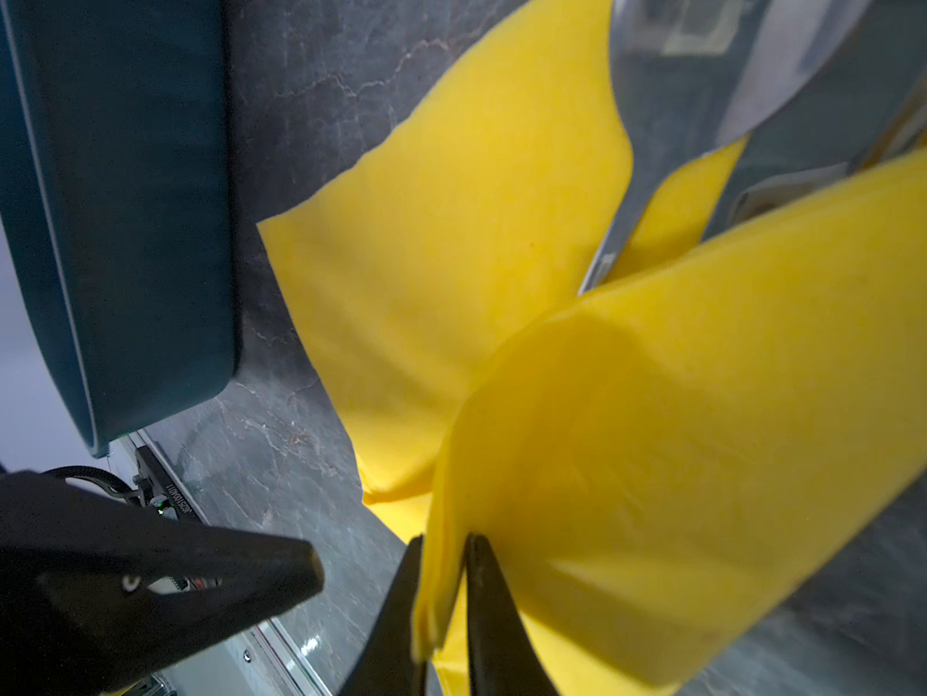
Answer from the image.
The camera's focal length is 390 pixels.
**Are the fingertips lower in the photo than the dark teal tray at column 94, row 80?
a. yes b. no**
a.

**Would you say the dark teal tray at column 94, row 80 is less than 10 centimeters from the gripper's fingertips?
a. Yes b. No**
b.

